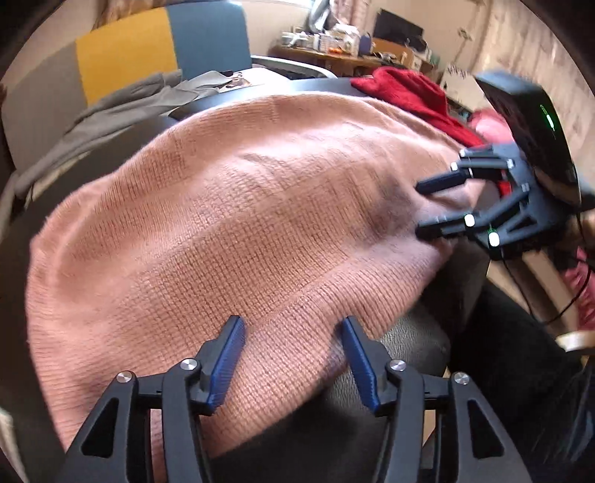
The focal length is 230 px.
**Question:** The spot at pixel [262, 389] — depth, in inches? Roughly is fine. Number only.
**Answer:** 4

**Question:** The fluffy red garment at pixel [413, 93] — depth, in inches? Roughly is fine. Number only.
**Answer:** 16

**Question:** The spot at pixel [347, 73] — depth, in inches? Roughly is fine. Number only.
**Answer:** 39

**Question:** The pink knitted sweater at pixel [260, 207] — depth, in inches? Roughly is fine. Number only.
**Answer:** 5

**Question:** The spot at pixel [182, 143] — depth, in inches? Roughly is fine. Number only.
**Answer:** 6

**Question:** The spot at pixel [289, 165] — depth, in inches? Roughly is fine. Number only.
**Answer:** 6

